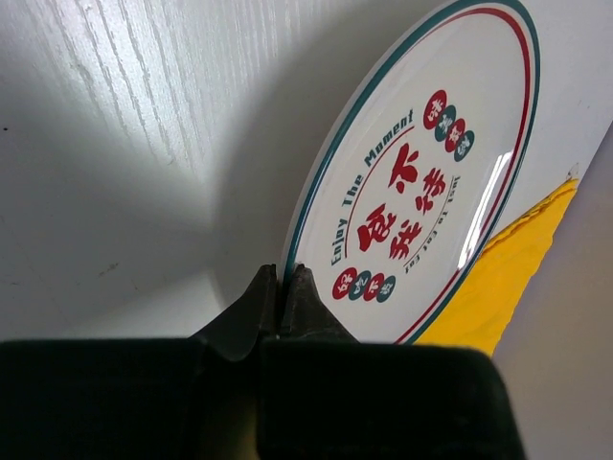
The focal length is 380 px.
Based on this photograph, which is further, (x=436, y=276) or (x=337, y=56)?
(x=436, y=276)

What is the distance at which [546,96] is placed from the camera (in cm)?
26.6

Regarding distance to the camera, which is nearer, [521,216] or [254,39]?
[254,39]

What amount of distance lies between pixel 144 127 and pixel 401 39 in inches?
3.78

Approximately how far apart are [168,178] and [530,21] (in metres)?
0.19

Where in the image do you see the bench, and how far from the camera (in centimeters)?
(116,144), 10.5 centimeters

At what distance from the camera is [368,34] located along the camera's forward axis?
14.0 cm

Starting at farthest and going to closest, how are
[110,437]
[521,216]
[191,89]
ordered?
[521,216] → [191,89] → [110,437]

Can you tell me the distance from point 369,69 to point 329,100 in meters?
0.02

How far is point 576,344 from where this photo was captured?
564 millimetres

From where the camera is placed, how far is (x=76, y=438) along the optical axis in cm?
2.9

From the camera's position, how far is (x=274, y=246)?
0.17 meters

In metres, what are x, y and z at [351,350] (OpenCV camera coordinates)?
(0.005, 0.010, 0.034)

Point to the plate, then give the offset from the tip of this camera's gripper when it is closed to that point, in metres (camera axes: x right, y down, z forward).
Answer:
(421, 172), offset (0.070, -0.049, 0.048)

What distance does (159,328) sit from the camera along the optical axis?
0.489ft

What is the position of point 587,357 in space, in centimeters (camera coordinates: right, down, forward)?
(43.3, 18.6, 55.8)

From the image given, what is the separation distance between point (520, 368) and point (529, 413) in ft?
0.35

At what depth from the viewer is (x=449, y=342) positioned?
16.46 inches

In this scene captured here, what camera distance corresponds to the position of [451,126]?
0.19 meters
